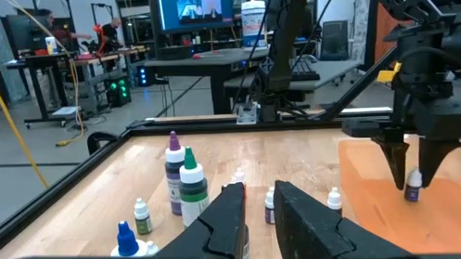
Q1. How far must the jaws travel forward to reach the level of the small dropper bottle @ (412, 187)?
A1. approximately 272 millimetres

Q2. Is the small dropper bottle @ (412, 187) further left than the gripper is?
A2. no

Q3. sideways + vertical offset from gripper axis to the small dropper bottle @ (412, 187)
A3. right: 247 millimetres; down: 154 millimetres

